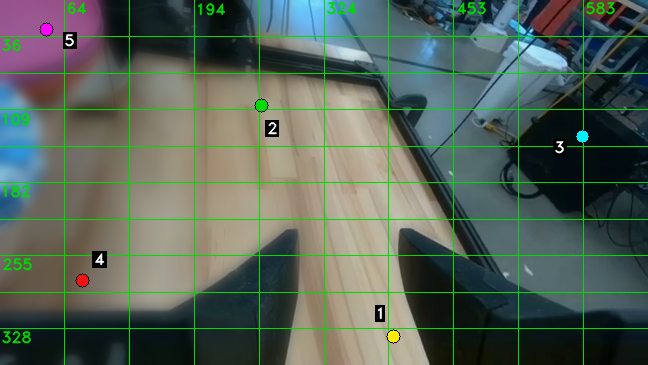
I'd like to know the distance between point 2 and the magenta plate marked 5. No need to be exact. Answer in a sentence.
A straight line from point 2 to the magenta plate marked 5 would be 361 millimetres long.
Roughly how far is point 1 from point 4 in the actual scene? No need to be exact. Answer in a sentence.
The distance separating point 1 and point 4 is roughly 347 millimetres.
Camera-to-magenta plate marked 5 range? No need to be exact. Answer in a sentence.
The camera sees the magenta plate marked 5 at a depth of 281 millimetres.
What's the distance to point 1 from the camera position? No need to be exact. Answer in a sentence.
Seen from the camera, point 1 lies at a depth of 393 millimetres.
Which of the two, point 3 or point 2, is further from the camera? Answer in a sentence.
Comparing point 3 with point 2, the object at greater depth is point 3.
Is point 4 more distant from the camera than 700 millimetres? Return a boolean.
False
